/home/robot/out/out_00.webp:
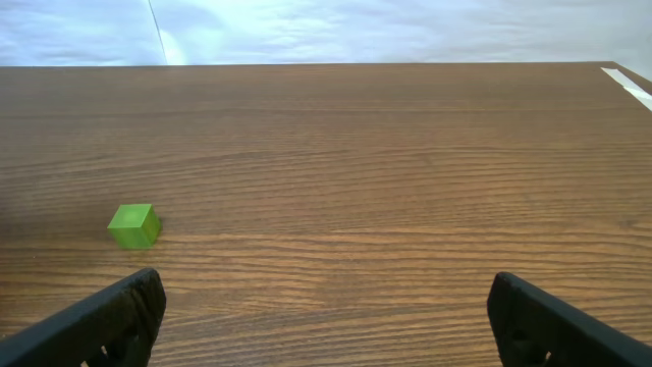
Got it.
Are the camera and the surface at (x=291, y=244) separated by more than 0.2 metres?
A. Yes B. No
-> A. Yes
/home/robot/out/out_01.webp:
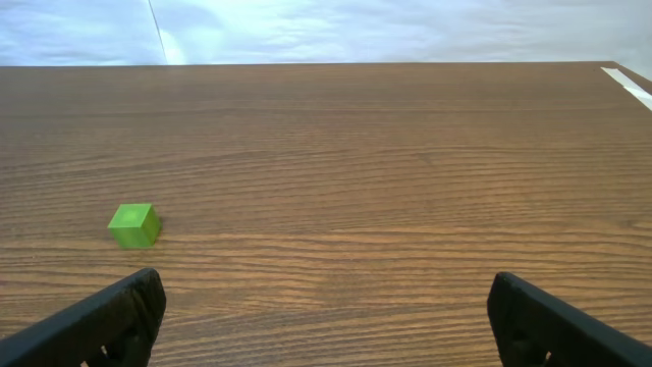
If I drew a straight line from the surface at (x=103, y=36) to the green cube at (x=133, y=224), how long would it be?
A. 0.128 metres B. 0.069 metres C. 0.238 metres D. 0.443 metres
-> D. 0.443 metres
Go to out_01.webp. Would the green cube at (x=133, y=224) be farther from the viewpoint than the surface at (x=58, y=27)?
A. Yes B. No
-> B. No
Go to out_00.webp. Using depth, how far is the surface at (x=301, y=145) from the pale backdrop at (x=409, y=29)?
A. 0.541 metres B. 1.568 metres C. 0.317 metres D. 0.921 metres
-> C. 0.317 metres
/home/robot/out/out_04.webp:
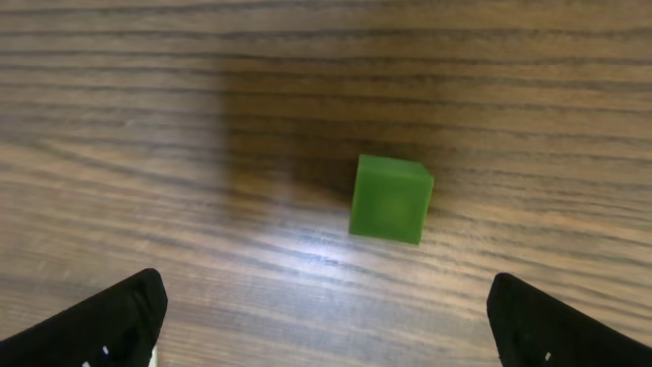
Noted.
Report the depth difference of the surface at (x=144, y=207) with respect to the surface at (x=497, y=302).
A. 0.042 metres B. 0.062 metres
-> B. 0.062 metres
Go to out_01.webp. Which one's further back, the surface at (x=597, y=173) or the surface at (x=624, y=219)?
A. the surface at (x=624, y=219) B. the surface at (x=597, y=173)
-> B. the surface at (x=597, y=173)
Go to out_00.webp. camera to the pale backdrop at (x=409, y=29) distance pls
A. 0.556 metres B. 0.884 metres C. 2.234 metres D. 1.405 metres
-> A. 0.556 metres
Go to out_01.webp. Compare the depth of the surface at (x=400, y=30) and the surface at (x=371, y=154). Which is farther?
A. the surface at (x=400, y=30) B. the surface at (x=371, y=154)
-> A. the surface at (x=400, y=30)
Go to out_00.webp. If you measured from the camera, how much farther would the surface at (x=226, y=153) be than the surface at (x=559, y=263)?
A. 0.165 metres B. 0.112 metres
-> B. 0.112 metres
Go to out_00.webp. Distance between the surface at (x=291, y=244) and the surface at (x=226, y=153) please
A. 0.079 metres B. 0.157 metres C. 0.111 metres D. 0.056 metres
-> B. 0.157 metres
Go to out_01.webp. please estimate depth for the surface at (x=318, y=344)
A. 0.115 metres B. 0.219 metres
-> B. 0.219 metres
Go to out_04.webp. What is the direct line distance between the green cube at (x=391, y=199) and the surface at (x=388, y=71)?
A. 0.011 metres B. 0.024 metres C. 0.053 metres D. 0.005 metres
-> C. 0.053 metres
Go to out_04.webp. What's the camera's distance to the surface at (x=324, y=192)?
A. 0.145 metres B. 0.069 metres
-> A. 0.145 metres
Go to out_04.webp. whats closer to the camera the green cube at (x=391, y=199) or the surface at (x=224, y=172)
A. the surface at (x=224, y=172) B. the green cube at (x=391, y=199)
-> B. the green cube at (x=391, y=199)
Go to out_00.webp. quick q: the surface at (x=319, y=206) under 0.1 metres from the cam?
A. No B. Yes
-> A. No
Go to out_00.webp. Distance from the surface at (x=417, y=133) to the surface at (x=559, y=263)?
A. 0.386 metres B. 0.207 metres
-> B. 0.207 metres
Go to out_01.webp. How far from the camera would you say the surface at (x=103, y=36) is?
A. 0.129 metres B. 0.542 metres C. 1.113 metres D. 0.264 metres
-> B. 0.542 metres
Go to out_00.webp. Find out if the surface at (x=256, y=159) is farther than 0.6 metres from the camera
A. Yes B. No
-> B. No
